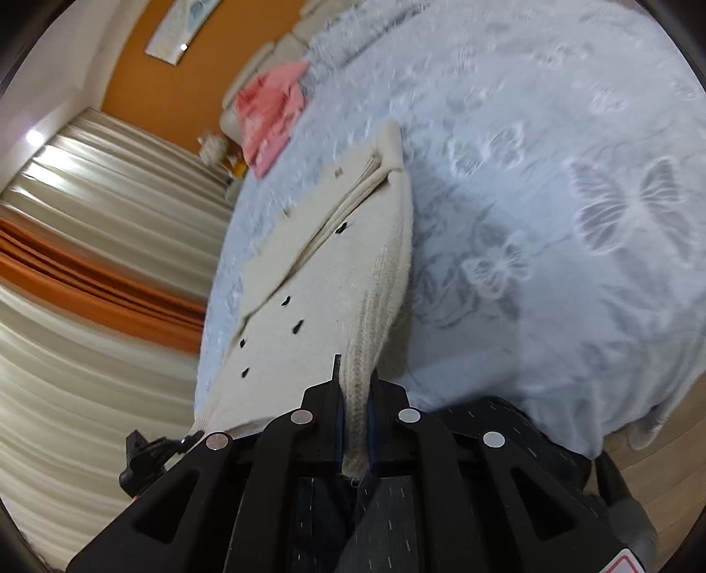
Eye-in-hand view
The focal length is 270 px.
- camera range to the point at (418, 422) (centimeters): 7.3
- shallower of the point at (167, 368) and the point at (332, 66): point at (332, 66)
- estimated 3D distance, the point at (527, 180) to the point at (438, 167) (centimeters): 13.4
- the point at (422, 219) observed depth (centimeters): 32.2
